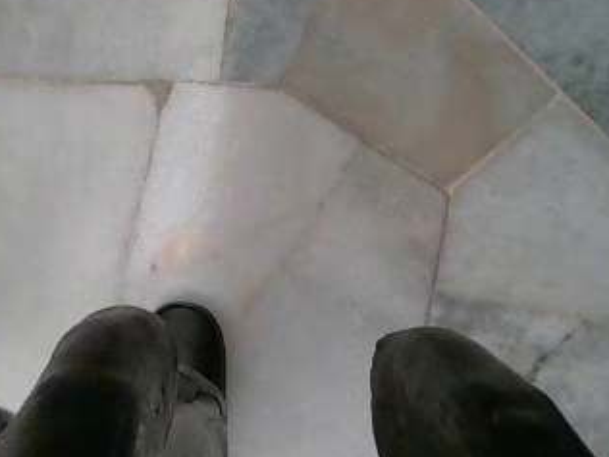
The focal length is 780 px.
What's the distance between the spot at <467, 126> and the floor at <272, 429>? Report lengths in cm. Answer: 29.3 cm
Depth reading at the floor at <272, 429>? Report lengths in cm. Answer: 63.5 cm
Please report the distance between the lens and the spot at <548, 135>. Report lengths in cm. Answer: 65.8 cm
How much distance lies between the spot at <548, 135> and the spot at <588, 180>, point to point? Report lengths in cm. Answer: 5.0 cm
28 cm: is the spot at <311, 444> farther than that from the camera? Answer yes or no. Answer: yes
The spot at <467, 126> closer than 40 cm to the lens? Answer yes or no. Answer: no
